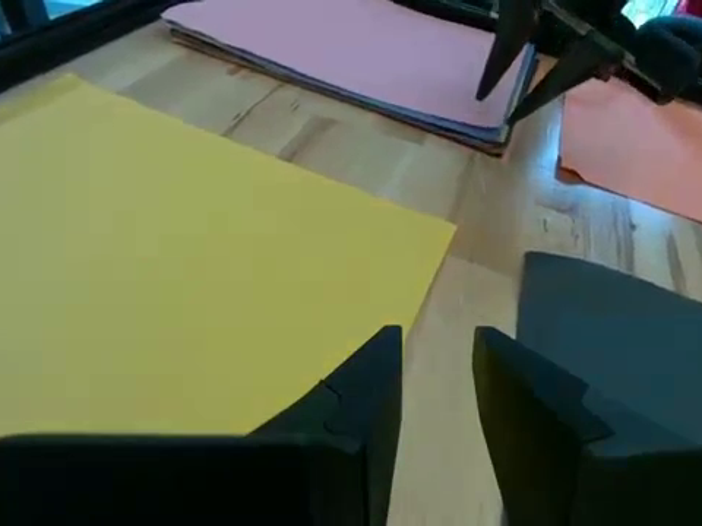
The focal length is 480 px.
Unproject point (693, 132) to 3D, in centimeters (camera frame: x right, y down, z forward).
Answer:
(35.6, -13.7, 45.7)

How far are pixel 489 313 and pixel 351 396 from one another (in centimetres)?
20.6

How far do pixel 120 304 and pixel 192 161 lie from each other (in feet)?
0.392

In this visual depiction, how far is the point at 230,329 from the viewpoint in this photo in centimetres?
23.4

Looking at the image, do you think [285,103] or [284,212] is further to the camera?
[285,103]

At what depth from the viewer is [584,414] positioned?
6.1 centimetres

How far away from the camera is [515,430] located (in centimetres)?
8.1

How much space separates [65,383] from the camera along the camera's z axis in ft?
0.678

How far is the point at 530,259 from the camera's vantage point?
0.293 m

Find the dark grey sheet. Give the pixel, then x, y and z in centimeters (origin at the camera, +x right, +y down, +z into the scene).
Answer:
[699,364], at (19.9, 5.8, 24.9)

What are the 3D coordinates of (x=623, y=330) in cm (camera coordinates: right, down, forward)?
(15.9, 4.0, 26.0)

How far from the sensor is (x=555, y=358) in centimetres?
24.1

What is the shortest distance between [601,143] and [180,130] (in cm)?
35.2

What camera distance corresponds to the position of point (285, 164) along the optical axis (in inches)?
12.98

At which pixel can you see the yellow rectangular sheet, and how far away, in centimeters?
[145,263], 25.5 centimeters

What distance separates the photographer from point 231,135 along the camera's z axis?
13.58 inches

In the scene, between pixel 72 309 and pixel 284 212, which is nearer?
pixel 72 309

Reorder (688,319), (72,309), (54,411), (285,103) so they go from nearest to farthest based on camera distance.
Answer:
(54,411), (72,309), (688,319), (285,103)

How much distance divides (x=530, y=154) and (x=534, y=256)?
0.127 metres
